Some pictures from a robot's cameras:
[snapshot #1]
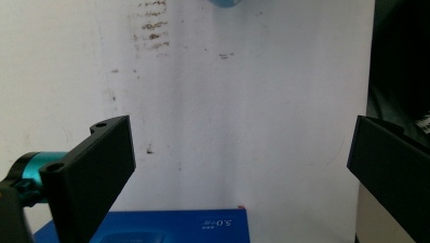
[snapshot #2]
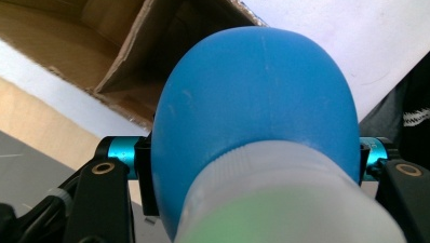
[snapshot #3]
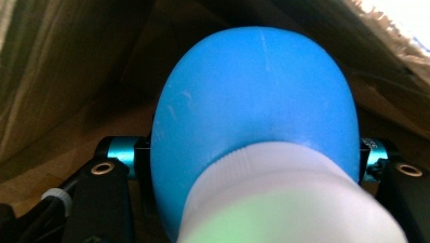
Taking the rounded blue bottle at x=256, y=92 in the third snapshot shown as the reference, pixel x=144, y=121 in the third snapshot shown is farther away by 3.8in.
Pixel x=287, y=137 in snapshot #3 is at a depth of 3.0in.
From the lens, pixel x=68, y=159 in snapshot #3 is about 3.9in away.
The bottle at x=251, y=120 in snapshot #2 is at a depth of 3.1in.
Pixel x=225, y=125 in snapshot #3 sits 3.1in from the camera.
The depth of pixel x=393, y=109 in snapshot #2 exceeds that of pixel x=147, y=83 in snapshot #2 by 8.0in.
